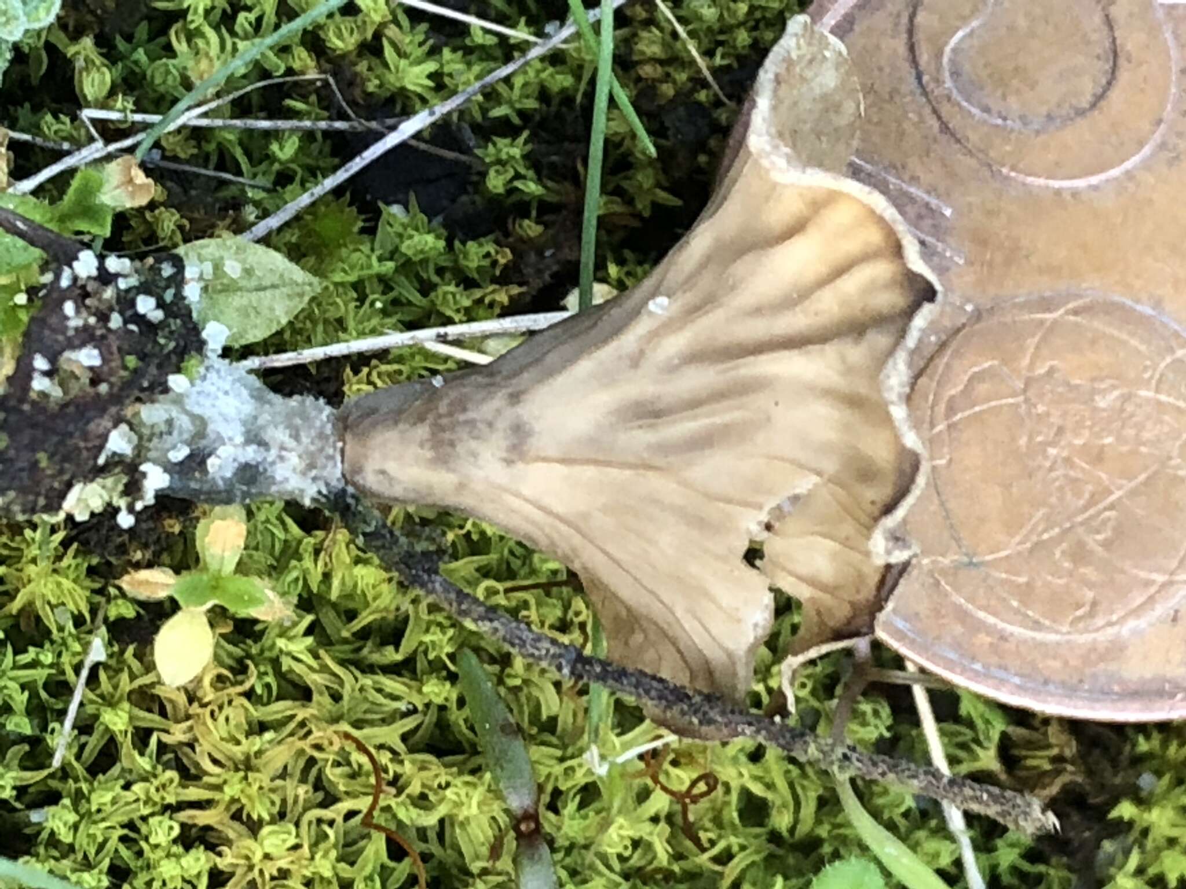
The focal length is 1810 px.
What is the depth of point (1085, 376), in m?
0.049
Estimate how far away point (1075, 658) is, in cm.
5.0
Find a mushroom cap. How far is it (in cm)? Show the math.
Location: (699, 406)
Opposite edges: (575, 566), (860, 102)
Apparent size = sqrt((860 - 575)**2 + (566 - 102)**2) = 545 px
Real size ~ 1.2 cm
Depth = focal length * real size / apparent size = 1810 * 1.2 / 545 = 4.0 cm
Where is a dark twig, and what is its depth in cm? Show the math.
Location: (667, 693)
Opposite edges: (335, 509), (1046, 829)
Apparent size = sqrt((1046 - 335)**2 + (829 - 509)**2) = 780 px
Real size ~ 1.8 cm
Depth = focal length * real size / apparent size = 1810 * 1.8 / 780 = 4.2 cm
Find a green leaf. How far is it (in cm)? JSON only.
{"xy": [498, 737], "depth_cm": 4.9}
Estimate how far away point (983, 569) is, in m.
0.050
